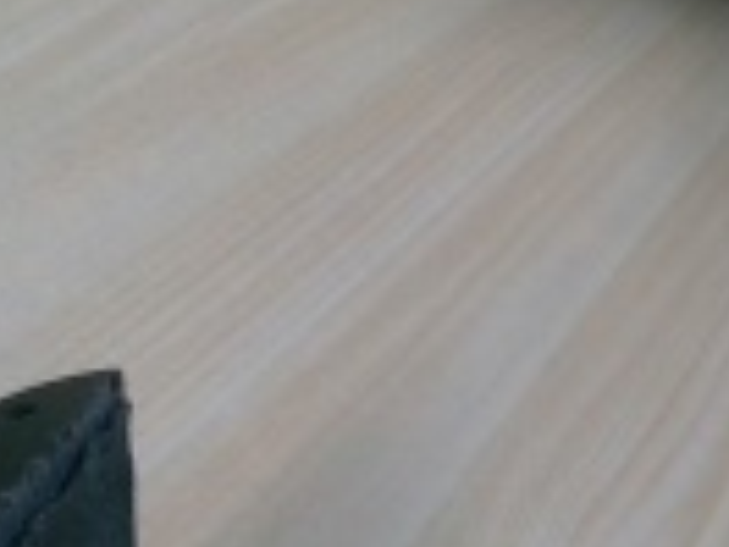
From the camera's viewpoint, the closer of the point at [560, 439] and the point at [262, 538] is the point at [262, 538].
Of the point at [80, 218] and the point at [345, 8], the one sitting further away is the point at [345, 8].
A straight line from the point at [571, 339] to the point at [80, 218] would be 8.8 cm long.
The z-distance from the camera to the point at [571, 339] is 21.3 cm.
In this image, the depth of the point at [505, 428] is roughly 19.3 cm.
